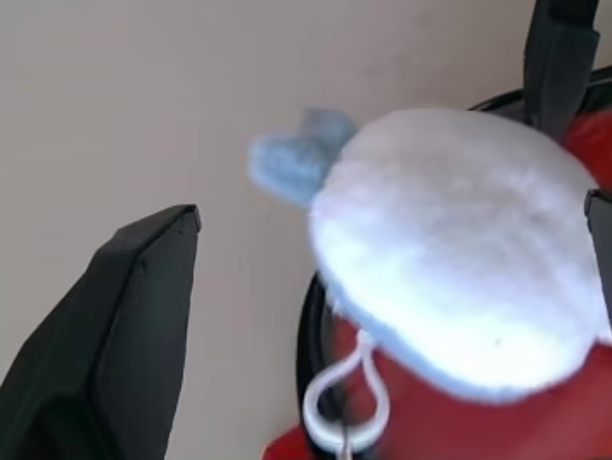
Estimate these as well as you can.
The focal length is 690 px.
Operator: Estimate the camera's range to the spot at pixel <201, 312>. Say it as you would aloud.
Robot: thirty centimetres
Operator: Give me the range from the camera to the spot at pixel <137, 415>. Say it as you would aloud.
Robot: nine centimetres
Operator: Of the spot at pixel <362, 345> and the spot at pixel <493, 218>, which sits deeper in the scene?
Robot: the spot at pixel <362, 345>
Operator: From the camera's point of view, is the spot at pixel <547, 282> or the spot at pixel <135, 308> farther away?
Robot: the spot at pixel <547, 282>
